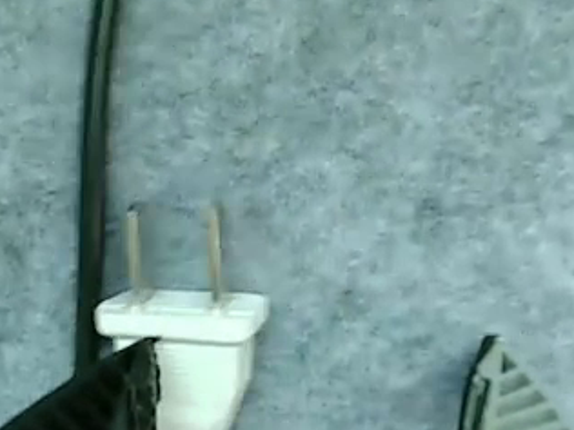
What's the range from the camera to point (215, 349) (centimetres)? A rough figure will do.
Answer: 10
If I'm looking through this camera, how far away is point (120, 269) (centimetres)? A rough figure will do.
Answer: 11
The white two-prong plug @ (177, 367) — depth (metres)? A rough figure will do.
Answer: 0.10
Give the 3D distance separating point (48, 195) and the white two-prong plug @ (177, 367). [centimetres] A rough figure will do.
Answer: 3
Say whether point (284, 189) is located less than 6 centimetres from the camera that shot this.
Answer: Nope.
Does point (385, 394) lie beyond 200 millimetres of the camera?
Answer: Nope.
